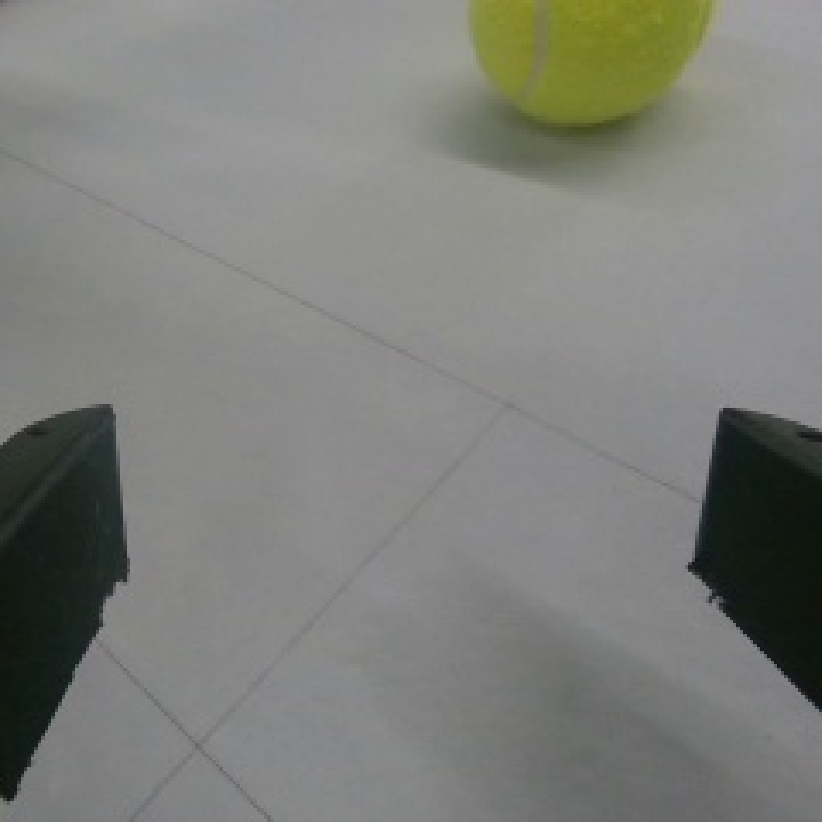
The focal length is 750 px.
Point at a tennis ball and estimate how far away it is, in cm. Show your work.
Pixel: (580, 59)
Edges: (481, 63), (686, 63)
Span in pixels = 686 - 481 = 205 px
Physical span ≈ 5.5 cm
Depth = focal length * physical span / span in pixels = 750 * 5.5 / 205 = 20.1 cm
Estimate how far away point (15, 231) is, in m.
0.240
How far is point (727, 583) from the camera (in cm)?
8.2
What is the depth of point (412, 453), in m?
0.161
